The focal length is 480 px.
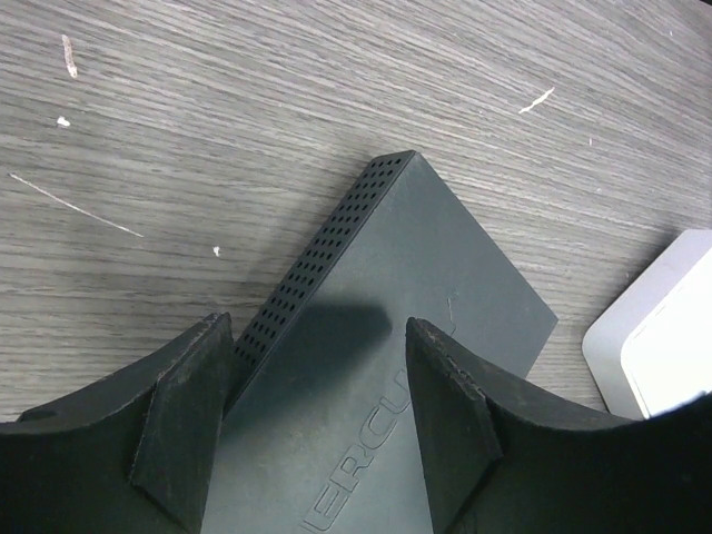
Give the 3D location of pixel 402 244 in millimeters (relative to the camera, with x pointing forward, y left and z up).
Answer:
(159, -15, 7)

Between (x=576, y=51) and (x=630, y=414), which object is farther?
(x=630, y=414)

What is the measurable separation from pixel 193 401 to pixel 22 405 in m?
0.062

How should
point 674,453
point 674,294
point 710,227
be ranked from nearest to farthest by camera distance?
point 674,453 < point 674,294 < point 710,227

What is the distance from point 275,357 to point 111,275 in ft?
0.175

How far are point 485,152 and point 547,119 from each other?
0.042m

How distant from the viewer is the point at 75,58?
12.6 cm

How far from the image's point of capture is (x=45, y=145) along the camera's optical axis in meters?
0.124

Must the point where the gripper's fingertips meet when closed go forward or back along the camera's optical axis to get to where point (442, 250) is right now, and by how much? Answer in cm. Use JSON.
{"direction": "forward", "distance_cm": 1.9}

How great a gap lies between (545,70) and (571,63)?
1.8cm

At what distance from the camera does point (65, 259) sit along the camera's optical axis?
128mm

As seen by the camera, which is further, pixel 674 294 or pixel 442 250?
pixel 674 294

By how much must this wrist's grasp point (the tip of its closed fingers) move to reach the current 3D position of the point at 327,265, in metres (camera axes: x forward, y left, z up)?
(0.000, -0.003, 0.019)

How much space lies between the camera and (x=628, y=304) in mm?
253

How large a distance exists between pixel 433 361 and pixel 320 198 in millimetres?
80

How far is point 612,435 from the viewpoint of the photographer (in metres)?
0.044

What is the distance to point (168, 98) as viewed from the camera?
0.458 ft

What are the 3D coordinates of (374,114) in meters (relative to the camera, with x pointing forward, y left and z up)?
(0.177, -0.006, 0.056)

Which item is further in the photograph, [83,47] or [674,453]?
[83,47]

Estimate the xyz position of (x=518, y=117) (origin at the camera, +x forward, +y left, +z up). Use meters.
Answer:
(0.216, -0.071, 0.066)

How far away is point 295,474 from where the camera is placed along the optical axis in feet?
0.481

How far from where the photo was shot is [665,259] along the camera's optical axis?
0.269m

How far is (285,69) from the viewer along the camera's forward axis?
0.518 feet

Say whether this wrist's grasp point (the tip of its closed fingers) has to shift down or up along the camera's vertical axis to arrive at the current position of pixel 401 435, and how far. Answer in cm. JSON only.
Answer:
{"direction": "down", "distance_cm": 3.9}

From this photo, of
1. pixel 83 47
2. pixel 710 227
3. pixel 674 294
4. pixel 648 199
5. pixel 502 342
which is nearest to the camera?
pixel 83 47

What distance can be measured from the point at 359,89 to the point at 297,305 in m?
0.082

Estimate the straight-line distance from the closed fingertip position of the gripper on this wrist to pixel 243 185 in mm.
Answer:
52
